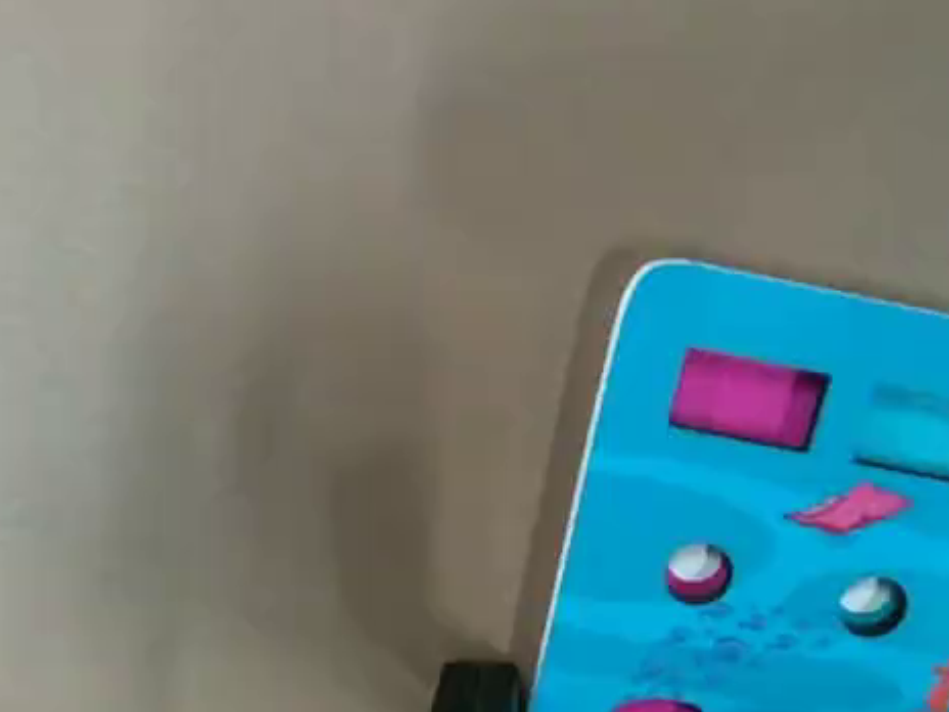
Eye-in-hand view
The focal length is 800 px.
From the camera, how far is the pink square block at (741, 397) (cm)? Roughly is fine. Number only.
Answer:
13
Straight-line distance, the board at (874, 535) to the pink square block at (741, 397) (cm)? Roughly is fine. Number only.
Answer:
3
